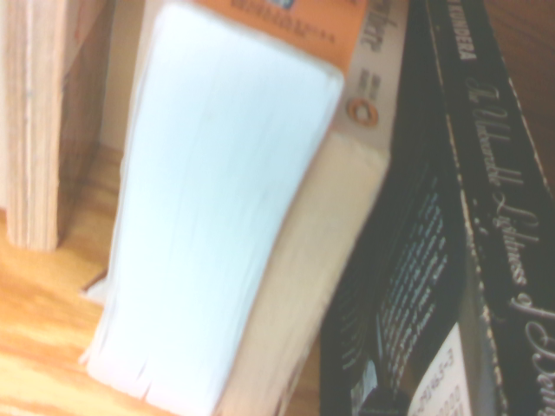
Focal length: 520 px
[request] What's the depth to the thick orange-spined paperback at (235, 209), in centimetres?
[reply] 11.0
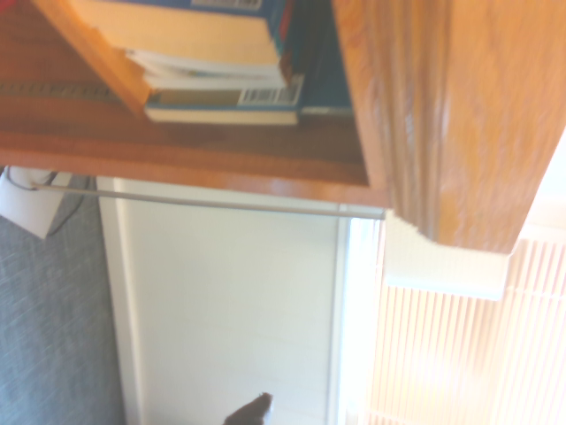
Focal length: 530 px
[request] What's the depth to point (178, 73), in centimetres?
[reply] 44.6
